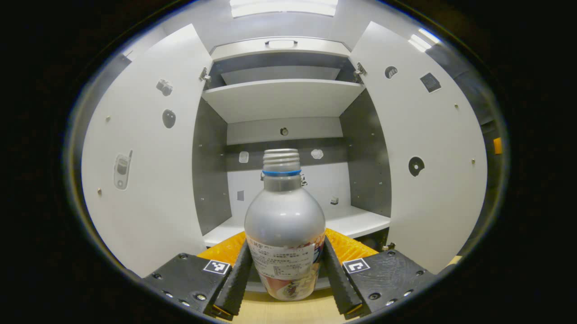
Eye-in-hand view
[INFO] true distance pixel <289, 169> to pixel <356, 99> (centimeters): 47.7
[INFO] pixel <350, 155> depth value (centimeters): 53.3
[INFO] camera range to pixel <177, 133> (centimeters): 21.3
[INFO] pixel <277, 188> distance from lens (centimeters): 9.4
